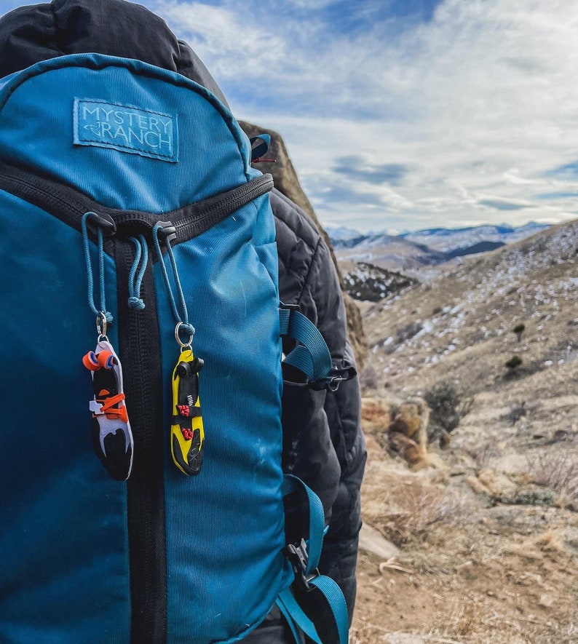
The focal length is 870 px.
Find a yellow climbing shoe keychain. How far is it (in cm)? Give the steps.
Position in the image: (186, 411)
Edge pixels: (180, 322), (188, 475)
Apparent size = √((188 - 180)² + (475 - 322)²) = 153 px
Physical size ≈ 13.4 cm
Distance = focal length × physical size / apparent size = 870 × 13.4 / 153 = 76.2 cm
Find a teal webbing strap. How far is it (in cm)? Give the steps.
Position in the image: (318, 586)
Edge pixels: (299, 479), (321, 643)
Apparent size = √((321 - 299)² + (643 - 479)²) = 165 px
Physical size ≈ 17.2 cm
Distance = focal length × physical size / apparent size = 870 × 17.2 / 165 = 90.7 cm
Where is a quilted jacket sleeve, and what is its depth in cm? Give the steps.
Position in the image: (338, 406)
Edge pixels: (288, 199), (349, 618)
Apparent size = √((349 - 288)² + (618 - 199)²) = 423 px
Physical size ≈ 48.5 cm
Distance = focal length × physical size / apparent size = 870 × 48.5 / 423 = 99.8 cm
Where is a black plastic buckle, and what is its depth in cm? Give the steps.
Position in the image: (301, 565)
Edge pixels: (293, 543), (309, 590)
Apparent size = √((309 - 293)² + (590 - 543)²) = 50 px
Physical size ≈ 5.1 cm
Distance = focal length × physical size / apparent size = 870 × 5.1 / 50 = 88.7 cm
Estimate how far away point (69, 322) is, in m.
0.746
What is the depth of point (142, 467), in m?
0.773
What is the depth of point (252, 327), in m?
0.823
